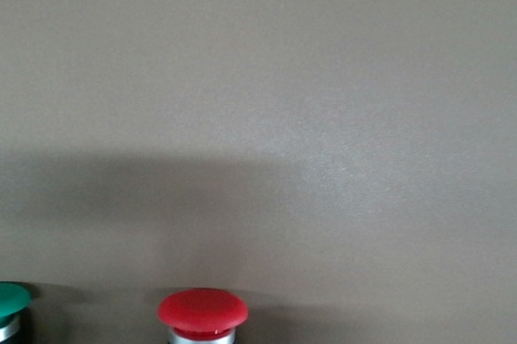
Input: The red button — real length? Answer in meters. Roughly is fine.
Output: I'd put the red button at 0.04 m.
